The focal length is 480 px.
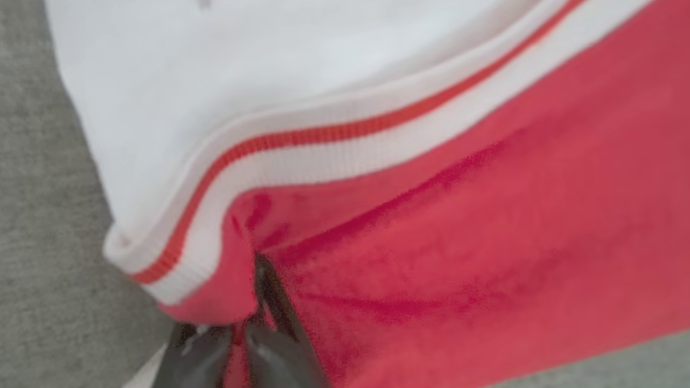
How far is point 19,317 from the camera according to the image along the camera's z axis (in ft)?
0.291

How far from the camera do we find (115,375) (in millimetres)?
95

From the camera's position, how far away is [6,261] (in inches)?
3.42

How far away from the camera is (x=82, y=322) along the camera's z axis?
92 millimetres

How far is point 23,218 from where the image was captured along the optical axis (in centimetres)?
8.7

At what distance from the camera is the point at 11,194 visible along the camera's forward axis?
8.6 centimetres

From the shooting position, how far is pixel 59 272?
0.295 feet

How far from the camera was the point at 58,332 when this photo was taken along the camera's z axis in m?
0.091
